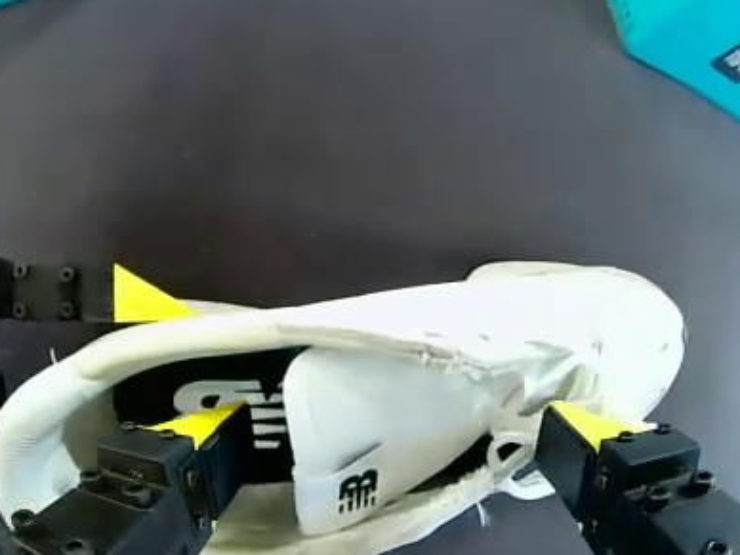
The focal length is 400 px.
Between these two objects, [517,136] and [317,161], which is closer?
[317,161]

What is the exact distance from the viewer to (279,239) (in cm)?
19.1

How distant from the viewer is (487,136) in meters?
0.217

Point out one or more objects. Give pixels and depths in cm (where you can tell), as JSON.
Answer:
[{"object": "white tongue", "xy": [355, 454], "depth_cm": 9.1}, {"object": "dark insole", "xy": [260, 416]}]

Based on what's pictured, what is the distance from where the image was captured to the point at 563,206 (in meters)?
0.220

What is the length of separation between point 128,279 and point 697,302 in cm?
35.5

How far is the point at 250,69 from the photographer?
7.81 inches

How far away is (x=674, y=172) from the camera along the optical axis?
246 mm

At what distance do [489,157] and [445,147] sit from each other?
27 millimetres

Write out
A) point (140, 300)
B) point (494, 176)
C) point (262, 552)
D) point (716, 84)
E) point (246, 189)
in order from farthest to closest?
point (716, 84)
point (494, 176)
point (246, 189)
point (140, 300)
point (262, 552)

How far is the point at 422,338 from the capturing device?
95mm

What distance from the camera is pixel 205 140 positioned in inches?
7.47

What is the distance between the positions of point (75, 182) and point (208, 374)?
0.466 feet

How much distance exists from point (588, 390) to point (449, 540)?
0.128 meters

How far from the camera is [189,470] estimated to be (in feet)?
0.246

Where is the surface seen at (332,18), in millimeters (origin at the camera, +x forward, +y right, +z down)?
(211, -26, -160)

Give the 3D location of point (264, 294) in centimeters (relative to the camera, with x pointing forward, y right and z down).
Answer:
(18.7, -5.0, 0.8)

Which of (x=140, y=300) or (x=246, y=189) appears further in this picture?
(x=246, y=189)
